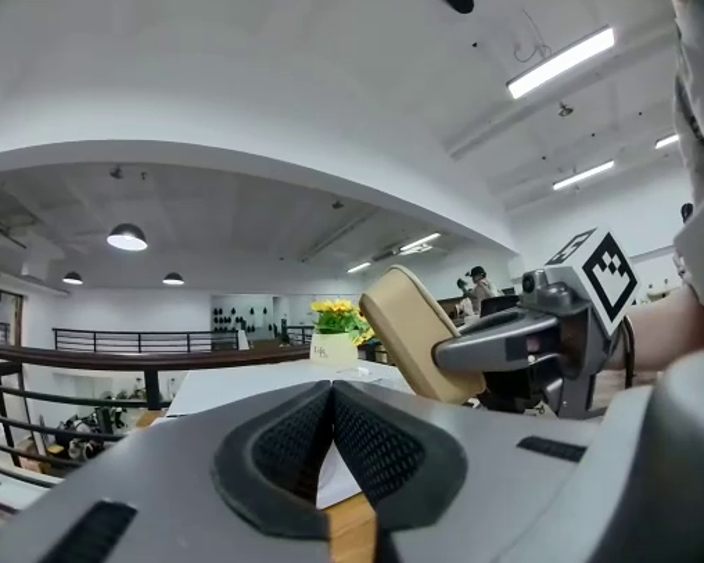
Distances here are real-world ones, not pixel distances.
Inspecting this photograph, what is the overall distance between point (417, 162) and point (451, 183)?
0.711m

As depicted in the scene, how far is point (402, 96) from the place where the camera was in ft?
6.543

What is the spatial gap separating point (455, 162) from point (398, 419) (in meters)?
3.752

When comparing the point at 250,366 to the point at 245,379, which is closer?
the point at 245,379

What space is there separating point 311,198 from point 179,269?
359.9 centimetres

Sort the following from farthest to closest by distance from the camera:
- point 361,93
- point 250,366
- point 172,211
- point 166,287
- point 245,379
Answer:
point 166,287, point 172,211, point 361,93, point 250,366, point 245,379

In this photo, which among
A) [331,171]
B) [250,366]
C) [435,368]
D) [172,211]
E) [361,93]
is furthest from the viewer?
[172,211]

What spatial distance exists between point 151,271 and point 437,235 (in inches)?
265.27

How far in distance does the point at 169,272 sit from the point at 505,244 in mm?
7152

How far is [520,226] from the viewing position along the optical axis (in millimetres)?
4037

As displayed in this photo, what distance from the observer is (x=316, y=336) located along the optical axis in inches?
20.41

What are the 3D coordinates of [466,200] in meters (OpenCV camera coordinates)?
(1.698, -1.182, 2.797)

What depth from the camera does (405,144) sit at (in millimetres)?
2157

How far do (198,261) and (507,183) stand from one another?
7.049m

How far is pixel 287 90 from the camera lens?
4.404ft

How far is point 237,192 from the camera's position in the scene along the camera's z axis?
2.819 meters

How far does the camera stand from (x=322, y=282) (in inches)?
228.71

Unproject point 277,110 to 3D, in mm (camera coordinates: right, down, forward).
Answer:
(-540, -1310, 1261)

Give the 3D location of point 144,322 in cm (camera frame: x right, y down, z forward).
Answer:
(-492.2, 101.4, 361.4)

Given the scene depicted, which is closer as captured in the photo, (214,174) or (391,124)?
(391,124)

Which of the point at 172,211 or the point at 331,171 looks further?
the point at 172,211

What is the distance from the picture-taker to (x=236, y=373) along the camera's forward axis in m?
0.411

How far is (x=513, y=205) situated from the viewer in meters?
4.165
